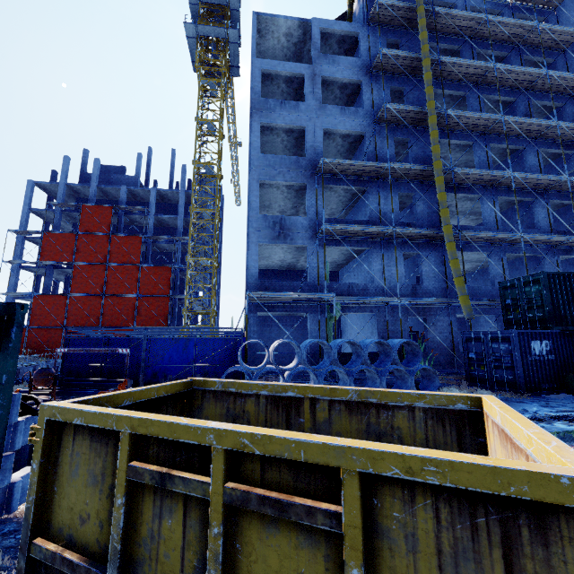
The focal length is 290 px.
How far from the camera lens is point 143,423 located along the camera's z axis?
1.97 m

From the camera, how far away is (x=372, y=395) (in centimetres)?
306

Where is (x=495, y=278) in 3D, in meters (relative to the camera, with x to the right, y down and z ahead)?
(13.25, -0.54, 18.23)

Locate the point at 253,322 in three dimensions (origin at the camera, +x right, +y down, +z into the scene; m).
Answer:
(-1.85, 1.95, 15.80)

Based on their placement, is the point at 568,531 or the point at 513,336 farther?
the point at 513,336

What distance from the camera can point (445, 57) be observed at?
18734 millimetres

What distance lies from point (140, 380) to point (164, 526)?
10.5 metres

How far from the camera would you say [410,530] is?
135 cm

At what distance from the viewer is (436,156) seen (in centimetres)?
1647

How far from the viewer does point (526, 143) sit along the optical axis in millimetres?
20562

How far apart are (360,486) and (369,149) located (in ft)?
67.7

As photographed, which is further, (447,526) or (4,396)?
(4,396)

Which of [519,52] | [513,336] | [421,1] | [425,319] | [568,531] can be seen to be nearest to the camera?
[568,531]

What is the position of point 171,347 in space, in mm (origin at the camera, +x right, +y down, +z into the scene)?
(-4809, 2526, 11977)

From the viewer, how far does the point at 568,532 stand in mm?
1146

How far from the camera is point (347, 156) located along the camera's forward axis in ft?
73.1

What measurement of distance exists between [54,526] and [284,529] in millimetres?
1993

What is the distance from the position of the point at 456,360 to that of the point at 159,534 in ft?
60.4

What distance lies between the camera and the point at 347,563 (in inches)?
54.1

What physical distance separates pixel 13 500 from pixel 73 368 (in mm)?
10299

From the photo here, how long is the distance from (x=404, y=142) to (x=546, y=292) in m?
13.7

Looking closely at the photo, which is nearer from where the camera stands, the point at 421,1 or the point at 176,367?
the point at 176,367

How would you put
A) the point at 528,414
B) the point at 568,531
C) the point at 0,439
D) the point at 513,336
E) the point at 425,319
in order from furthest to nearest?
the point at 425,319 > the point at 513,336 > the point at 528,414 > the point at 0,439 > the point at 568,531
